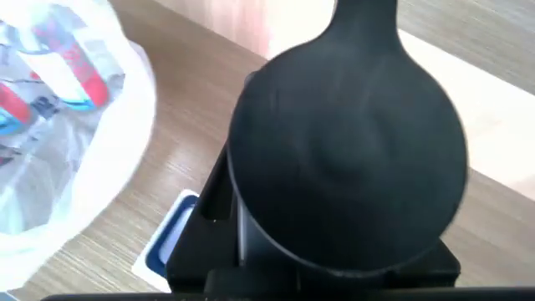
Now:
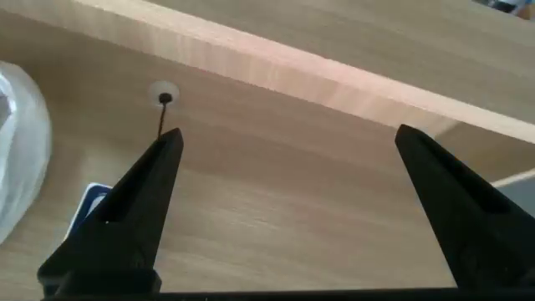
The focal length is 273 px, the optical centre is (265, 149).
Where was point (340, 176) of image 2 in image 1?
[471, 259]
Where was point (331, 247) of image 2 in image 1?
out of view
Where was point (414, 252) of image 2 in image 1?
out of view
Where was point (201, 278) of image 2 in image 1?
out of view
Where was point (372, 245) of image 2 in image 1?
out of view
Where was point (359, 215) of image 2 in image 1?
out of view
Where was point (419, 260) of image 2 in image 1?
out of view
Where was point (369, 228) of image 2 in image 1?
out of view
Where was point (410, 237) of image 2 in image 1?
out of view
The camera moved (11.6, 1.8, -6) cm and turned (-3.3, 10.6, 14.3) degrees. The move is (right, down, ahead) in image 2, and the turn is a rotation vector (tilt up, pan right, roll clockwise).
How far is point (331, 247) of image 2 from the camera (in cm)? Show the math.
Match in image 1: out of view, so can't triangulate
Estimated depth ~ 47.5 cm
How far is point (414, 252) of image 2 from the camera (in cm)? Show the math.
Match in image 1: out of view, so can't triangulate
Estimated depth ~ 50.8 cm
